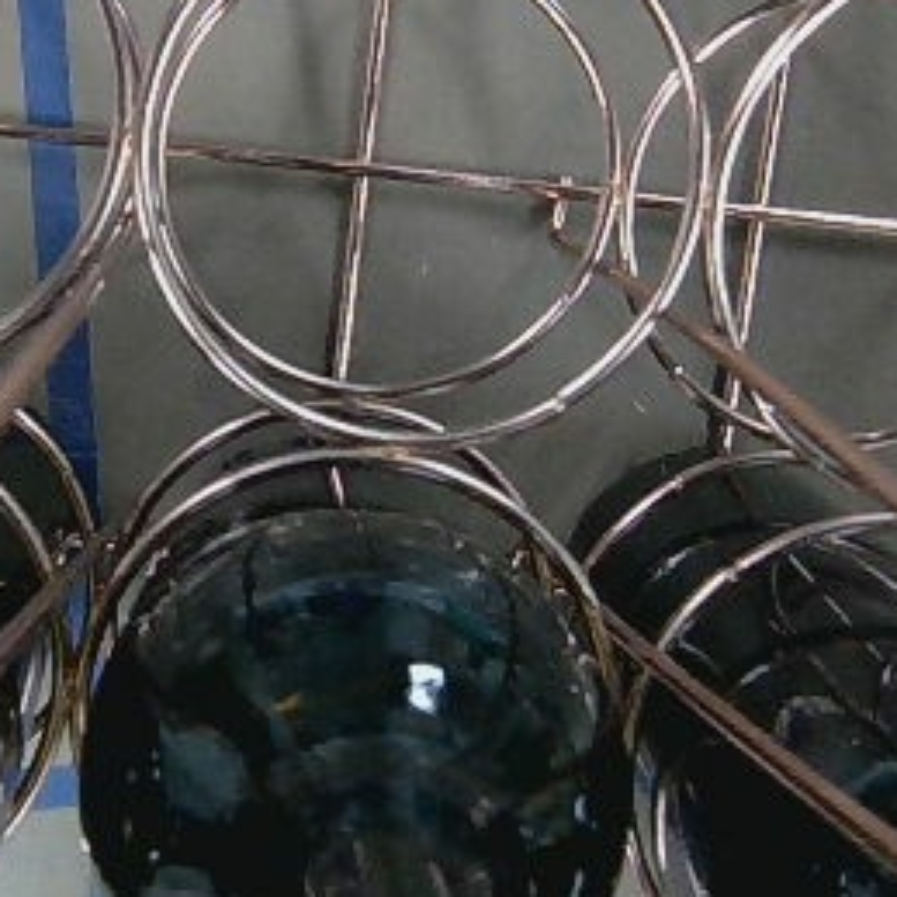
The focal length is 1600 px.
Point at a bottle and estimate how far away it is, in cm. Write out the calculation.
Position in the image: (351, 725)
Edges: (91, 855), (618, 855)
Apparent span = 618 - 91 = 527 px
Real span ≈ 6.8 cm
Distance = focal length · real span / apparent span = 1600 · 6.8 / 527 = 20.6 cm
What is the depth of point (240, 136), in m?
0.344
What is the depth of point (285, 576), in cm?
20.8
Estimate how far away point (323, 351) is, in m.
0.351
